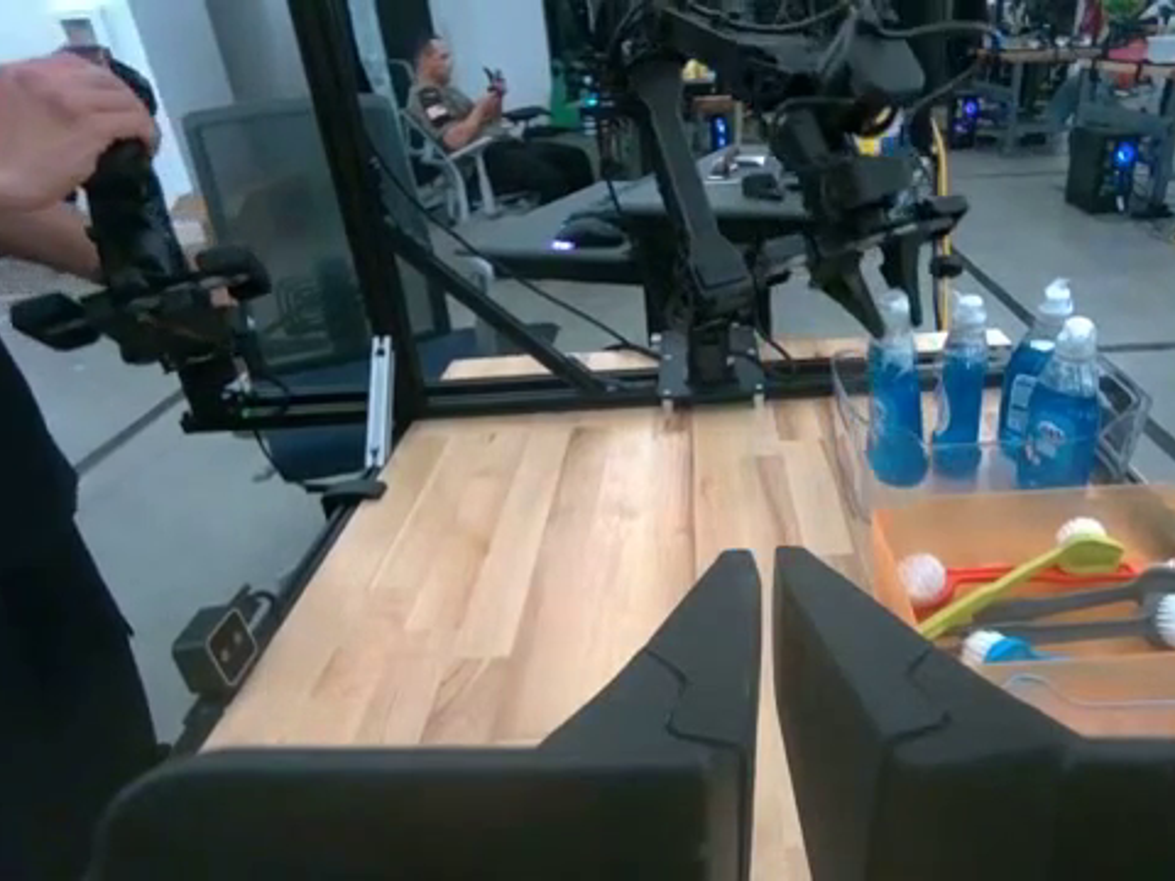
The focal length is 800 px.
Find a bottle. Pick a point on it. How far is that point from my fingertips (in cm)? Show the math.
Where the fingertips would meet: pixel (768, 583), depth ≈ 10.9 cm
Bottle: pixel (1066, 402), depth ≈ 67.0 cm
Ahead = object depth − fingertip depth = 67.0 − 10.9 = 56.1 cm
Right of the fingertips ≈ 30.6 cm
Down from the fingertips ≈ -5.7 cm
Distance = √(ahead² + right² + down²) = √(56.1² + 30.6² + (-5.7)²) = 64.2 cm
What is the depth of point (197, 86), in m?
4.648
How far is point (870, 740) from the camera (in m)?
0.064
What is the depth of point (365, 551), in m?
0.720
